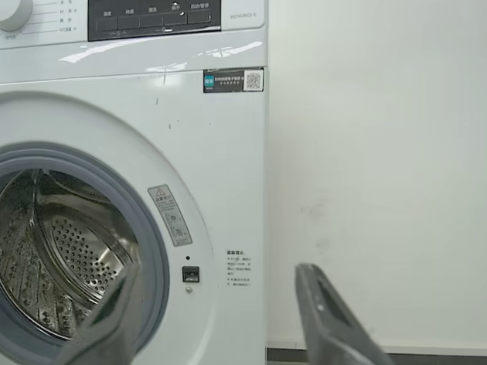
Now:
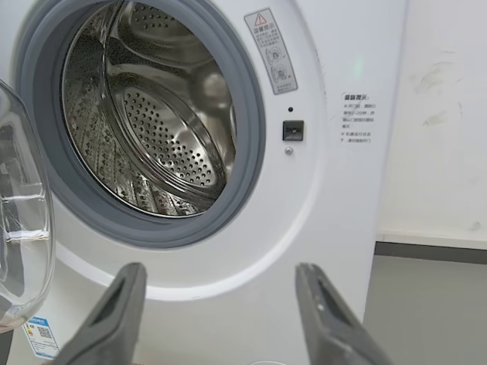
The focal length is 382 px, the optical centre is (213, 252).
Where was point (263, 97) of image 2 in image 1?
[165, 247]
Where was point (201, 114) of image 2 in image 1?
[123, 241]
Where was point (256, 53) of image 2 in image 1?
[158, 216]
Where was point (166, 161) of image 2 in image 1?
[91, 280]
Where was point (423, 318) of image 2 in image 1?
out of view
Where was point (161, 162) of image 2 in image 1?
[85, 282]
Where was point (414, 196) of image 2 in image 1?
hidden
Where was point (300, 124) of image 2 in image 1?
[196, 269]
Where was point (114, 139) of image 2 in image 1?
[39, 261]
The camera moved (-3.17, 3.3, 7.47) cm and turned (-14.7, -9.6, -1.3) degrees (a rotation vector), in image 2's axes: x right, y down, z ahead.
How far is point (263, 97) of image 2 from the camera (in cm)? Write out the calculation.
Match in image 1: (165, 247)
Lens distortion: small
Without the rotation = (165, 247) rotated by (14.7, 9.6, 1.3) degrees = (230, 146)
Parallax in y = 146 - 97 = 49 px
Pixels from centre = 146 - 252 = -106 px
Depth = (focal length * move down - pixels from centre * move ahead) / parallax = (382 * 3.3 - (-106) * 7.47) / 49 = (1260.6 - (-791.82)) / 49 = 2052.42 / 49 = 41.9 cm
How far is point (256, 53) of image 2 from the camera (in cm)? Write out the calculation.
Match in image 1: (158, 216)
Lens distortion: small
Without the rotation = (158, 216) rotated by (14.7, 9.6, 1.3) degrees = (223, 112)
Parallax in y = 112 - 53 = 59 px
Pixels from centre = 112 - 252 = -140 px
Depth = (focal length * move down - pixels from centre * move ahead) / parallax = (382 * 3.3 - (-140) * 7.47) / 59 = (1260.6 - (-1045.8)) / 59 = 2306.4 / 59 = 39.1 cm
